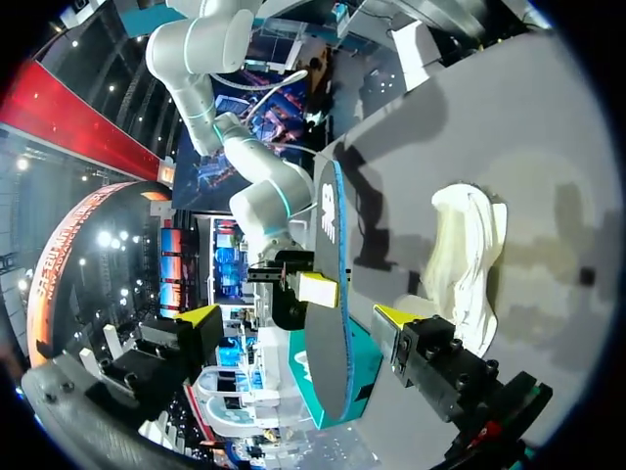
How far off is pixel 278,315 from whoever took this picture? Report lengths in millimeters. 260 mm
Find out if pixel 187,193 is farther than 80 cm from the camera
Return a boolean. True
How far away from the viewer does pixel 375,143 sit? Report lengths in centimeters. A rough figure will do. 51 cm
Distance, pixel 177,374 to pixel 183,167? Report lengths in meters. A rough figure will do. 2.39 m
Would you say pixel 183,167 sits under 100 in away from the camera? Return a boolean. True
